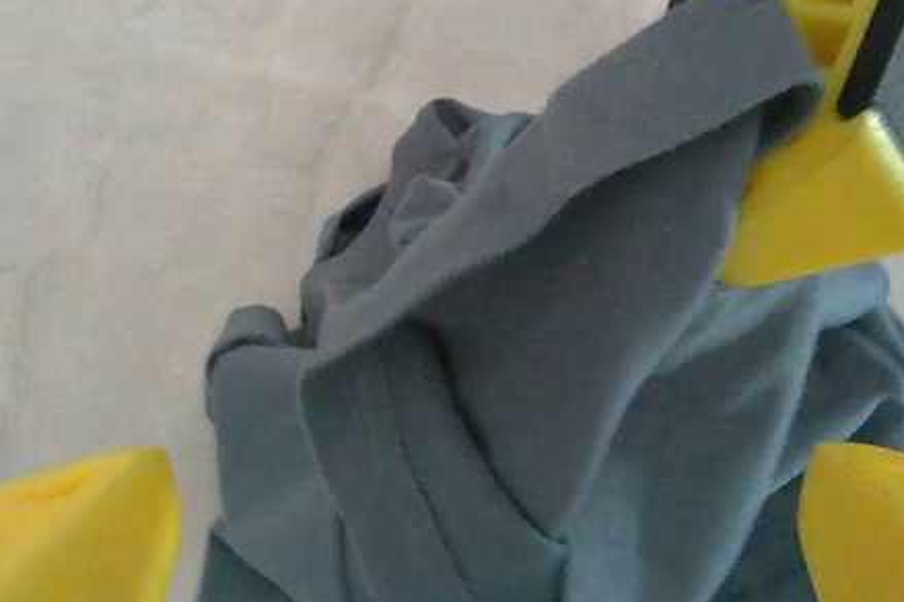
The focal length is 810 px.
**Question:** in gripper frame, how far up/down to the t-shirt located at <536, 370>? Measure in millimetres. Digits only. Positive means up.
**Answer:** -29

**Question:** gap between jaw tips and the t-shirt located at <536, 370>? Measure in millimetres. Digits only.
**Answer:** 65

